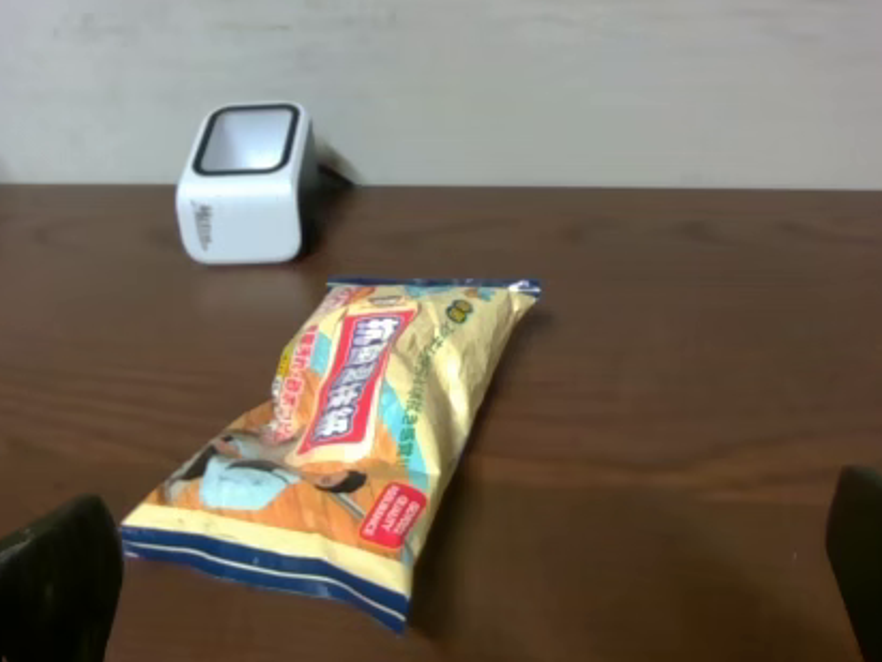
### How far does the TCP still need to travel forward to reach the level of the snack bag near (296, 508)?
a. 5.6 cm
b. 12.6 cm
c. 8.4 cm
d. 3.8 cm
b

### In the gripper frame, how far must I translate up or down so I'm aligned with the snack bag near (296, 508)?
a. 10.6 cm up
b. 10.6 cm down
b

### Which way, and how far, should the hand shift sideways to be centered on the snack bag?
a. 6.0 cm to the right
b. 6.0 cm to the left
b

